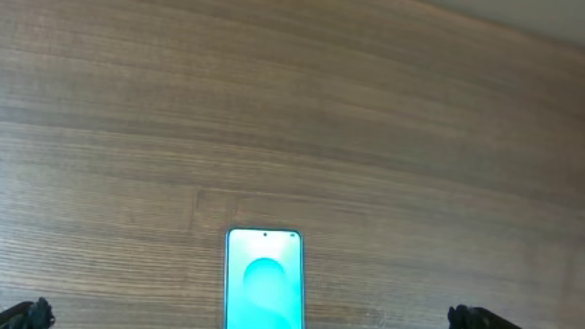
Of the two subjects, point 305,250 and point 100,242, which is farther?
point 305,250

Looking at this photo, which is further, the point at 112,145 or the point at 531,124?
the point at 531,124

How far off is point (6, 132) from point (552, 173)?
0.587m

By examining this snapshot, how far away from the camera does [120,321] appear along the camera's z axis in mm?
333

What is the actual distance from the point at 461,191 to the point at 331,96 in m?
0.178

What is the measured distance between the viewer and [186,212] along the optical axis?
0.378 meters

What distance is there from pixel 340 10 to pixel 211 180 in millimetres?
258

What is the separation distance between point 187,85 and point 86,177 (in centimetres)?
12.8

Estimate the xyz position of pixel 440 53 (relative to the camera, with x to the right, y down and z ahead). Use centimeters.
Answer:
(17.7, -13.4, 54.2)

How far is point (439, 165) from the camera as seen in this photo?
49.0 centimetres

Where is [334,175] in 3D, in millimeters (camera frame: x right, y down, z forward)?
(41, 11, 441)

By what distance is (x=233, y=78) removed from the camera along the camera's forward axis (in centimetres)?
43.4

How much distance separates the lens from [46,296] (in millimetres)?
320

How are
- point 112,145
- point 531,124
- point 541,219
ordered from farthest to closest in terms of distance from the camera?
point 531,124 → point 541,219 → point 112,145

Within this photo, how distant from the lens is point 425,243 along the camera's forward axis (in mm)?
454

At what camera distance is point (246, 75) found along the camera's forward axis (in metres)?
0.440

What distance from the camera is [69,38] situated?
0.387 meters

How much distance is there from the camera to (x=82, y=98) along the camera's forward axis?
37.5cm

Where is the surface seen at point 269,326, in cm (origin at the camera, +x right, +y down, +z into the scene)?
(-2.0, 13.8, 36.7)

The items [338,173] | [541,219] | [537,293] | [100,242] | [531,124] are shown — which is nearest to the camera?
[100,242]

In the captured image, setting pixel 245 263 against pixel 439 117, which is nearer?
pixel 245 263

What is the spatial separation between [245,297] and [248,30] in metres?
0.269

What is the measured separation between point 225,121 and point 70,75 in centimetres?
14.5
